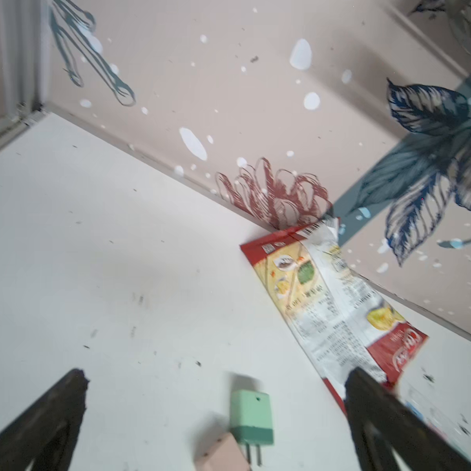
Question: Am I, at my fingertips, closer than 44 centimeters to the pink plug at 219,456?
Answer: yes

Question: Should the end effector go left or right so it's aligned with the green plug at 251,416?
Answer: right

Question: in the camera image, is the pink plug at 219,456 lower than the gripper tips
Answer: yes

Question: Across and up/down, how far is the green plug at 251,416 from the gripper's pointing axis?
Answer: 4.2 centimeters to the right / 20.2 centimeters down

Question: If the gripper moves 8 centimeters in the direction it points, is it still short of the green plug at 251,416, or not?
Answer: yes

